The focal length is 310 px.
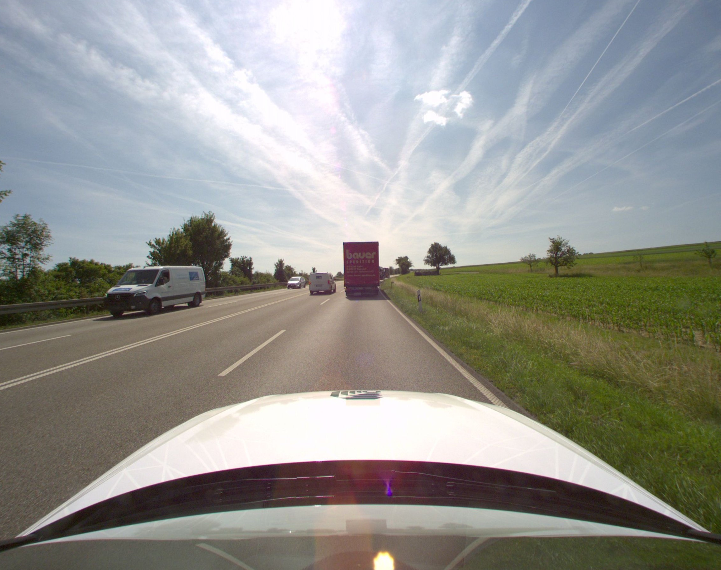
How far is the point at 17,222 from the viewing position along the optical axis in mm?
13340

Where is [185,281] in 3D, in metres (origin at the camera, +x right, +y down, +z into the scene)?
(-9.61, -0.18, 16.54)

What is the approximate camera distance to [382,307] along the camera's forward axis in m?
14.9

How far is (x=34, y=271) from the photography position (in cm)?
1388

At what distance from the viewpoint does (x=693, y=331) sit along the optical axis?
1071cm

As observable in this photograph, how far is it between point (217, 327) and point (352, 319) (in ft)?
14.5

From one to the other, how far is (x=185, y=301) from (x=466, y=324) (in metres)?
14.7

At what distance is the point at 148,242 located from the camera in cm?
2373

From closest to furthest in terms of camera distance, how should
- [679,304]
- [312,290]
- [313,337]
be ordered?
[313,337], [679,304], [312,290]

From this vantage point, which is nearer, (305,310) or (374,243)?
(305,310)

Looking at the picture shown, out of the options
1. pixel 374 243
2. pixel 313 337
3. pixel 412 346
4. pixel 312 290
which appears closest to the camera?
pixel 412 346

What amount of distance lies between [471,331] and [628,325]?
7754 millimetres

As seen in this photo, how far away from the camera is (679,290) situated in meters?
21.4

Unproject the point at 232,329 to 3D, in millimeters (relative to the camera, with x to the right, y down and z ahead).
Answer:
(-3911, 1315, 9292)

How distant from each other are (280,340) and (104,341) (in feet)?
15.5

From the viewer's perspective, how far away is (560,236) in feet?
163

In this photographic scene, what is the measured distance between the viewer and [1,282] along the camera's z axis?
13.9 meters

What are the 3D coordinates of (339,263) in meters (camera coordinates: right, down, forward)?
(-1.55, -1.53, 21.57)

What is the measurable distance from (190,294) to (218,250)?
15375 mm

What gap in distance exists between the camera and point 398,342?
7131mm

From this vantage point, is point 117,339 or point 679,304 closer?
point 117,339

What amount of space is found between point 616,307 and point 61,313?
26.4 meters

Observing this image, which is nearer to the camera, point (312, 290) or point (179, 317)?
point (179, 317)
